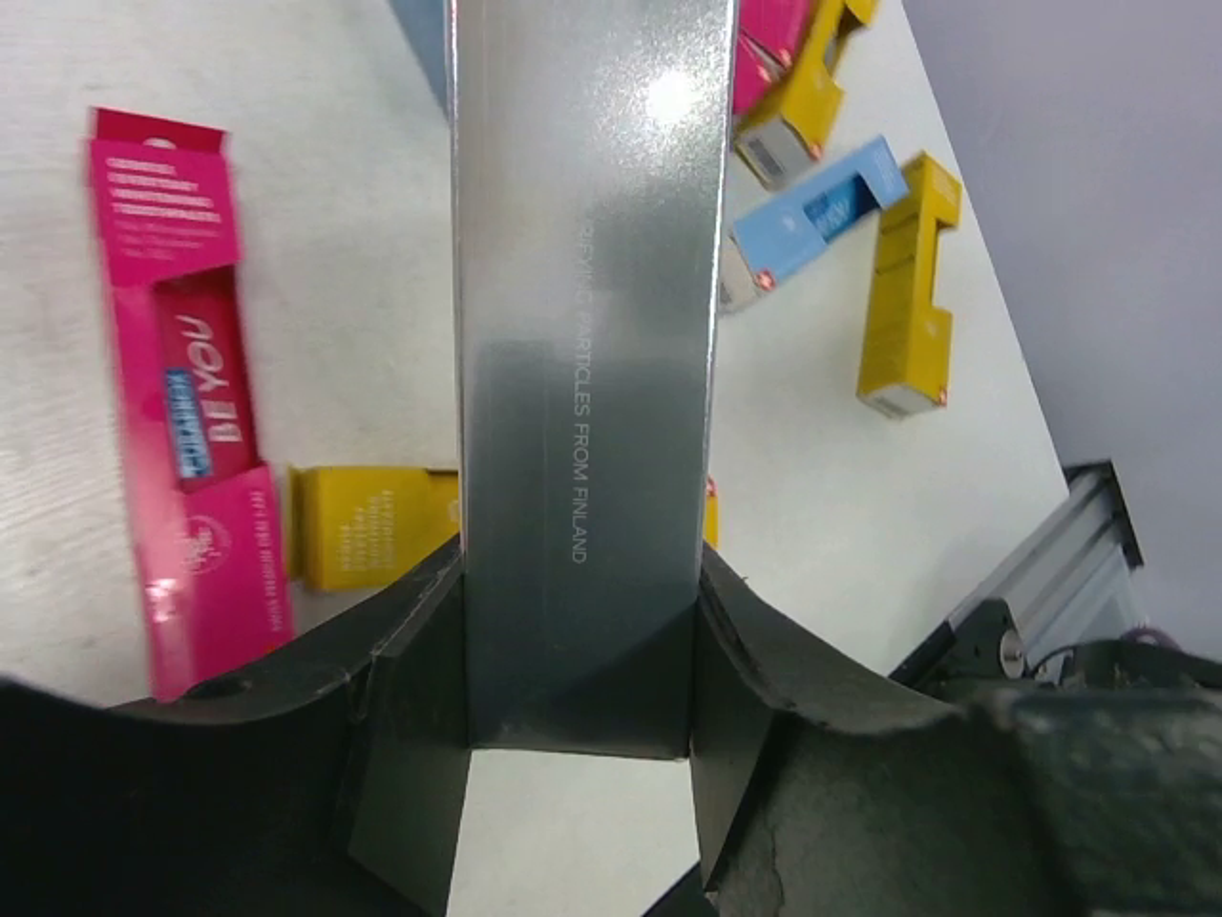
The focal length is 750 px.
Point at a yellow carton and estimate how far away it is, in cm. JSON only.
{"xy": [905, 354], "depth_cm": 41.4}
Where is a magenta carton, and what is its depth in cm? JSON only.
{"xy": [201, 488], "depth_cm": 21.1}
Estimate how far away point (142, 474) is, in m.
0.20
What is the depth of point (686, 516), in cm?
11.6
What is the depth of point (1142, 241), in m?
0.53
